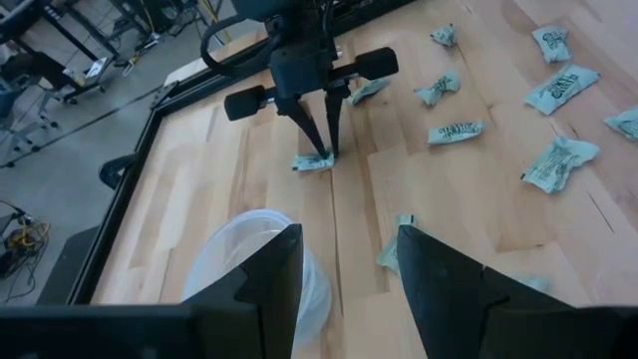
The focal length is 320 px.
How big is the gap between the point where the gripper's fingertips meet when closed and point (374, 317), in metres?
0.181

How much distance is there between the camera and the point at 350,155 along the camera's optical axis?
37.5cm

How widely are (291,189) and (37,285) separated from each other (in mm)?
2555

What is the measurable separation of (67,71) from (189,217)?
4427mm

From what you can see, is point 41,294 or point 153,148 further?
point 41,294

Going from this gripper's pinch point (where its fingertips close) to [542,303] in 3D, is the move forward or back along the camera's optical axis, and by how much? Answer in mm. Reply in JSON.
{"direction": "back", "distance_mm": 51}

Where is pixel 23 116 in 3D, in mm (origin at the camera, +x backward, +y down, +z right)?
(-3680, -763, -3437)

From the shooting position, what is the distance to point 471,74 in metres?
0.364

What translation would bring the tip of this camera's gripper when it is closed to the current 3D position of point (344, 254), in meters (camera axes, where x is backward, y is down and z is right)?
(-0.197, 0.049, 0.011)

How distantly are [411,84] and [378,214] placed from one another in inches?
7.15

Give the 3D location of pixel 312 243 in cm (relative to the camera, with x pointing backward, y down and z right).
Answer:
(-32.9, 6.2, -1.0)

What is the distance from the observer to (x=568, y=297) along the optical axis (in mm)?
215

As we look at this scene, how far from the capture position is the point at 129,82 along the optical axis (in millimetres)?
3527

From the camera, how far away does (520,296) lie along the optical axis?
0.061 metres

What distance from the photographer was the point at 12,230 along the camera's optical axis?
2.511 meters

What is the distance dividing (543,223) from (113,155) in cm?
311.5

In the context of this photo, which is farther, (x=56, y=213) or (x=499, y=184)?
(x=56, y=213)

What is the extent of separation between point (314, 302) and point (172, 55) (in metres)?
3.824

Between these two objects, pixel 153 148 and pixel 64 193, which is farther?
pixel 64 193

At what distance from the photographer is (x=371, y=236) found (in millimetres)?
305

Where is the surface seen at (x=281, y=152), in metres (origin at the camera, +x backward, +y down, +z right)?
(-0.432, -0.041, -0.054)

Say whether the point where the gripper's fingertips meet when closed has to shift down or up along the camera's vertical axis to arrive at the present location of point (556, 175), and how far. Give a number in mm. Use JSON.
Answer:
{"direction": "up", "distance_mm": 25}

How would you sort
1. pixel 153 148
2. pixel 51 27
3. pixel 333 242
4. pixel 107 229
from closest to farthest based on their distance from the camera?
pixel 333 242
pixel 107 229
pixel 153 148
pixel 51 27

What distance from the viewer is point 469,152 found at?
0.310 metres

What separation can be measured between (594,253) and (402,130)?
0.203 meters

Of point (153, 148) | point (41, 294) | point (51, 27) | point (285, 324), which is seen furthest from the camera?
point (51, 27)

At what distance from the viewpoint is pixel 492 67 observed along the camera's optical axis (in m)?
0.357
